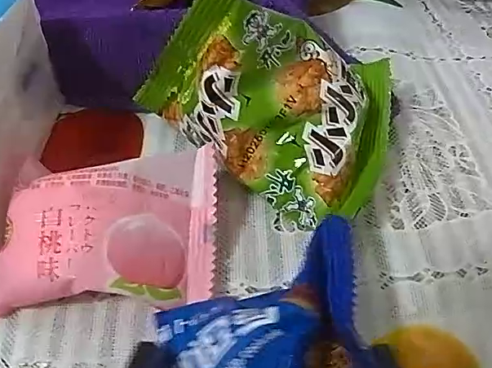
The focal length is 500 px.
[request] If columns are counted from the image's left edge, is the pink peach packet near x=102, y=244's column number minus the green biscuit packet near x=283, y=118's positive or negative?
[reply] negative
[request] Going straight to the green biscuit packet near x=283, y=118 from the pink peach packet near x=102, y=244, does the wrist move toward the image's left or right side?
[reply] right
